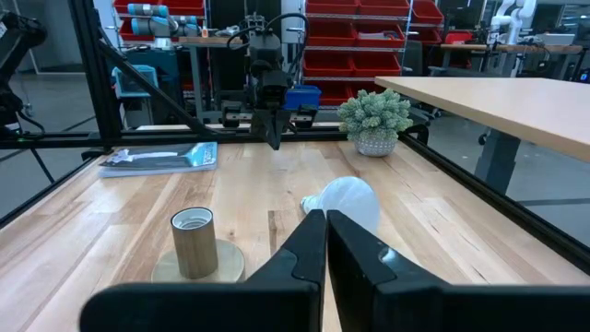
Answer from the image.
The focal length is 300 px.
### Of the spot at <349, 42> and the spot at <215, 153>, which one is farther from the camera?
The spot at <349, 42>.

### Report the depth value at the spot at <379, 178>. Give it in mm.
565 millimeters.

### Estimate depth: the spot at <367, 37>. Give it in mm.
2783 millimeters.

### Any idea how far the spot at <265, 77> is from the spot at <215, 153> in mm?
214 millimeters.

### Could you estimate how far the spot at <265, 77> is from the camera in mm?
540 millimeters.

### camera to the spot at <510, 43> longer than camera to the spot at <487, 175>?
Yes.

